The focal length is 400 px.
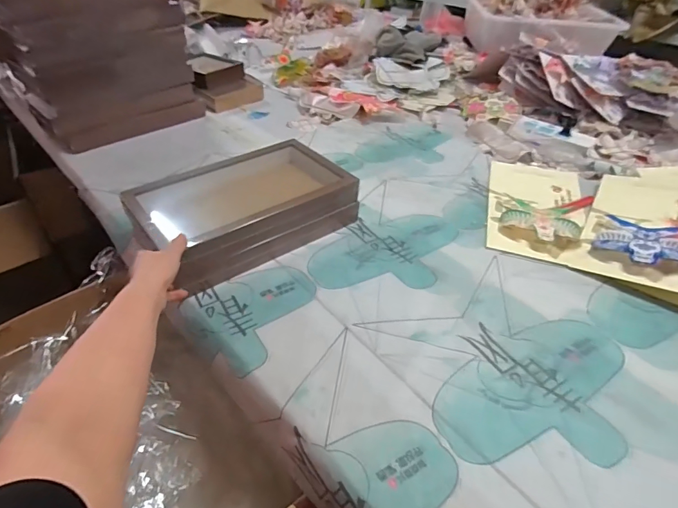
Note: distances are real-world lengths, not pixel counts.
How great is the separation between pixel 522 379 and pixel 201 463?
0.484 metres

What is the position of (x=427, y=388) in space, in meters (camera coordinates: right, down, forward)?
(0.106, 0.163, 0.498)

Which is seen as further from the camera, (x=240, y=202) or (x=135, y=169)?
(x=135, y=169)

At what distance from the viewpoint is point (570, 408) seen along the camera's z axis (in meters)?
0.491

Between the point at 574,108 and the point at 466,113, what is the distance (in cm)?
26.0

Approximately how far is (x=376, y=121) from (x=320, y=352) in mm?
758

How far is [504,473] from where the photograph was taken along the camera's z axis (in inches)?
16.94

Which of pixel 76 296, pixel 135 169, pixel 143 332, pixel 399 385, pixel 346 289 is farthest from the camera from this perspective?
pixel 135 169

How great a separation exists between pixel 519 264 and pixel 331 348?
351 mm

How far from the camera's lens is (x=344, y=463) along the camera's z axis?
0.427 m

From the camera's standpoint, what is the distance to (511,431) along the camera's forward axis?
1.519 ft

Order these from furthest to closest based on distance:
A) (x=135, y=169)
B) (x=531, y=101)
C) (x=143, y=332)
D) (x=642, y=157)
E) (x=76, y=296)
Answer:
(x=531, y=101), (x=642, y=157), (x=135, y=169), (x=76, y=296), (x=143, y=332)

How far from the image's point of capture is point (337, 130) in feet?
3.433

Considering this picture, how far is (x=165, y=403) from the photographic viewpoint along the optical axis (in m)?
0.617

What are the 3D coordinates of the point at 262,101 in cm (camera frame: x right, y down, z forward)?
(-23.6, -46.3, 120.4)

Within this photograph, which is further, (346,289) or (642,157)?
(642,157)

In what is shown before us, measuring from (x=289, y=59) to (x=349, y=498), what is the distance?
1.308m

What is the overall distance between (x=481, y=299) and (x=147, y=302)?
1.517 feet

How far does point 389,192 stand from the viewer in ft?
2.762

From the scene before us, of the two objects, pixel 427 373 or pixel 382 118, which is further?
pixel 382 118

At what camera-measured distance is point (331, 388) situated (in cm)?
49.0

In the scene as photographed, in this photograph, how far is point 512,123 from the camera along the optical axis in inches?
41.98

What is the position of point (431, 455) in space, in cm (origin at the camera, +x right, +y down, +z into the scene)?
(9.7, 21.5, 43.7)
